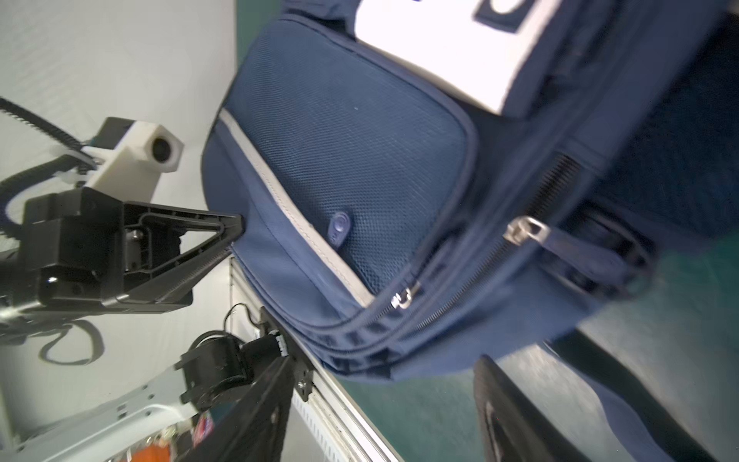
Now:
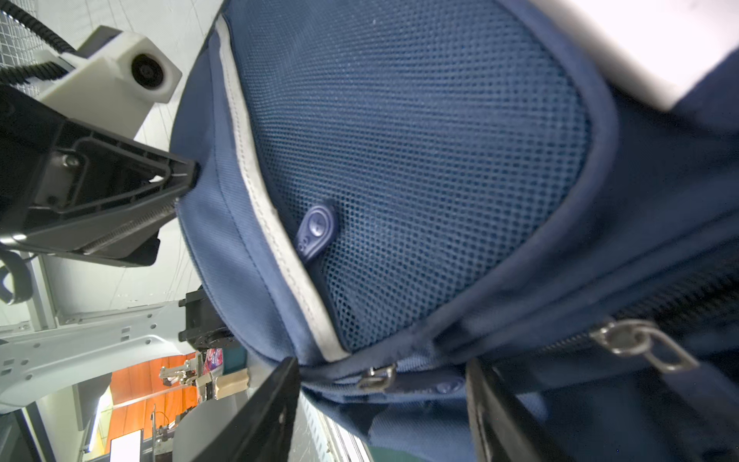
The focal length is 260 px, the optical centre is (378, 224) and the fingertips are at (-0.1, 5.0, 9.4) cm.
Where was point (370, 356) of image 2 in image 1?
[390, 288]
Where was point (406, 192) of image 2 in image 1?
[391, 191]
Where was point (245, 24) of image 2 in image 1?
[250, 114]
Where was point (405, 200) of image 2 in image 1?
[391, 195]
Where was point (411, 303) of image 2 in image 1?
[405, 252]
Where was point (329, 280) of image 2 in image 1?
[354, 257]
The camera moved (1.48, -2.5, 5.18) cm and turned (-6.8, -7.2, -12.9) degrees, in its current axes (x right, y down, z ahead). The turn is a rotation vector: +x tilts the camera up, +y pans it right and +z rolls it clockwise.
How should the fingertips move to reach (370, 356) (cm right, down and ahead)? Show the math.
Same point in image 1: (390, 288)
Lens distortion: small
Without the rotation = (390, 288) rotated by (6.8, 7.2, 12.9) degrees = (411, 261)
Shift in y = 261 - 356 = -95 px
Pixels from centre = 261 - 224 = 37 px
Depth = (focal length * move down - pixels from centre * move ahead) / shift = (260 * (-2.5) - 37 * 5.18) / (-95) = (-650 - 191.66) / (-95) = -841.66 / (-95) = 8.9 cm
Right of the camera: about -0.3 cm
Down from the camera: about 4.2 cm
From the fingertips = (right, down, depth) - fingertips = (-0.3, 4.2, 8.9) - (-0.1, 5.0, 9.4) = (-0.2, -0.8, -0.5) cm
Between the fingers? yes
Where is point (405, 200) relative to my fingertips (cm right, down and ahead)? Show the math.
Same point in image 1: (391, 195)
Lens distortion: small, but non-square pixels can throw off triangulation
Depth: about 8.1 cm
Right of the camera = (x - centre x) * depth / focal length = (405 - 378) * 8.1 / 260 = 0.8 cm
Down from the camera = (y - centre y) * depth / focal length = (200 - 224) * 8.1 / 260 = -0.7 cm
From the fingertips = (right, down, depth) - fingertips = (0.8, -0.7, 8.1) - (-0.1, 5.0, 9.4) = (0.9, -5.7, -1.3) cm
Between the fingers? no
